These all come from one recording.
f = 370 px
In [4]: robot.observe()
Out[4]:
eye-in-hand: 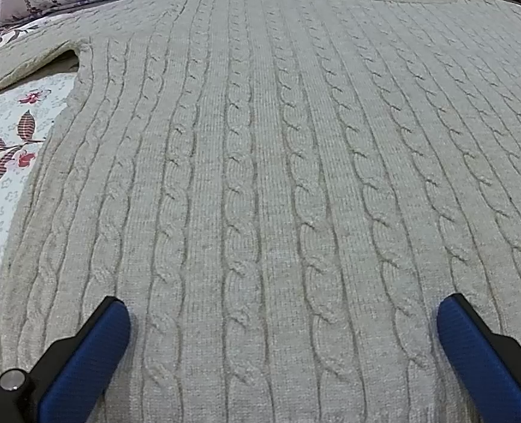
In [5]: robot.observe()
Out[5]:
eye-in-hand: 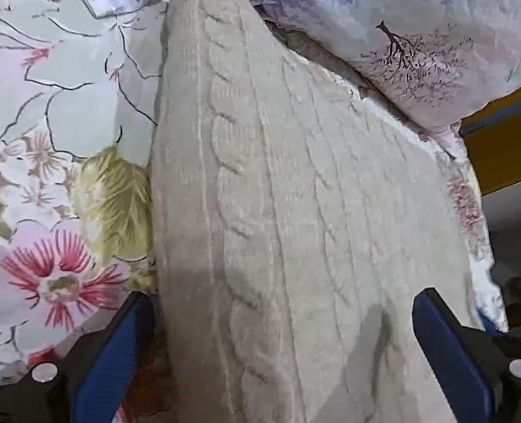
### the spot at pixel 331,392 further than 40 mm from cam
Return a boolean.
True

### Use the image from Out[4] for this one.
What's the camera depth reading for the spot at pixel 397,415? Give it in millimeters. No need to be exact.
About 87 mm.

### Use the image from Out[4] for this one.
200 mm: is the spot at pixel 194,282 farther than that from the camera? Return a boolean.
False

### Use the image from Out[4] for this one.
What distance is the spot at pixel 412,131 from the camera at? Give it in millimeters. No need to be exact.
Maybe 164 mm.

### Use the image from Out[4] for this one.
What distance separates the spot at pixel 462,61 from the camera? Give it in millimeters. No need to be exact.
Close to 216 mm.

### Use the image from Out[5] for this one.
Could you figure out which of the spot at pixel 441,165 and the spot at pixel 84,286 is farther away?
The spot at pixel 441,165 is the farther one.

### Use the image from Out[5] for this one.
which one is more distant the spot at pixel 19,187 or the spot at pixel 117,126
The more distant is the spot at pixel 117,126.

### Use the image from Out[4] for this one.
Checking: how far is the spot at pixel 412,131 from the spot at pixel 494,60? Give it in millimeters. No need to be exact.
The distance is about 143 mm.

